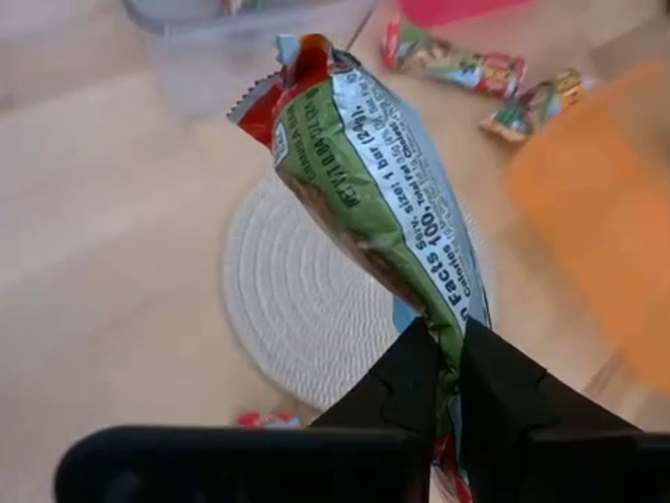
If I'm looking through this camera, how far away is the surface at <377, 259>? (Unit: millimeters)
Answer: 90 mm.
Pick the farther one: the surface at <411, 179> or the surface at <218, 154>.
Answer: The surface at <218, 154>.
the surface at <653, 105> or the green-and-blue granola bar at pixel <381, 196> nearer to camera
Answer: The green-and-blue granola bar at pixel <381, 196>.
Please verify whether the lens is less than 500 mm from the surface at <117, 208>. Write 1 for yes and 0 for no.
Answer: 1
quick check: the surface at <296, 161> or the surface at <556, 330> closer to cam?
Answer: The surface at <296, 161>.
